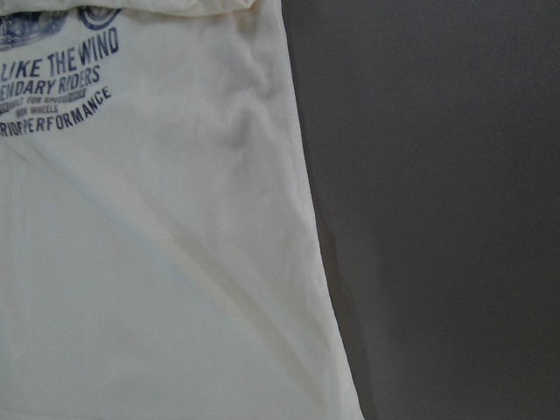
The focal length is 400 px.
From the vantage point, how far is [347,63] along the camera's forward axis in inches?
8.84

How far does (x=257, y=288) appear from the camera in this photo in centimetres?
23.8

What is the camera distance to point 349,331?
0.224 meters

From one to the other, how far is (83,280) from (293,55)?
8.26 inches

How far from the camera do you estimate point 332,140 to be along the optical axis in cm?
22.8

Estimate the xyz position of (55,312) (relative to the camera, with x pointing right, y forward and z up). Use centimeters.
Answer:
(-16.6, 29.7, -7.7)

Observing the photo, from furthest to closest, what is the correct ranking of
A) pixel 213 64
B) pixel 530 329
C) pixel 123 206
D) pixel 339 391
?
pixel 123 206 > pixel 213 64 > pixel 339 391 > pixel 530 329

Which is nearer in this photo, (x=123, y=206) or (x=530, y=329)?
(x=530, y=329)

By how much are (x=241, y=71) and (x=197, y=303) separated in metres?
0.145

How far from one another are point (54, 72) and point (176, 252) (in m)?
0.168

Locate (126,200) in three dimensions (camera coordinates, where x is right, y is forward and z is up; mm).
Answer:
(-102, 268, 5)

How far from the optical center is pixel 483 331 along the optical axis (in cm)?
20.0

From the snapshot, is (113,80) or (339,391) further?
(113,80)

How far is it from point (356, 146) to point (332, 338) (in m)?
0.106

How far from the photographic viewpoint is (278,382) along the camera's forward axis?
0.234 meters

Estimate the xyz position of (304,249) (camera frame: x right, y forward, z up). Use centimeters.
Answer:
(1.3, 22.7, -2.3)

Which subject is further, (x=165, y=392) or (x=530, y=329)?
(x=165, y=392)

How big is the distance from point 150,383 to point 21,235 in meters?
0.152

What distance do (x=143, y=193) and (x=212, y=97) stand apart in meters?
0.078

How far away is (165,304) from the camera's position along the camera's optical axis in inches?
10.32

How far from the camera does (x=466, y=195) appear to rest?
204 millimetres

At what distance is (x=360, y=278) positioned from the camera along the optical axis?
8.73 inches

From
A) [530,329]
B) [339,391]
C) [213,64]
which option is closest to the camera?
[530,329]
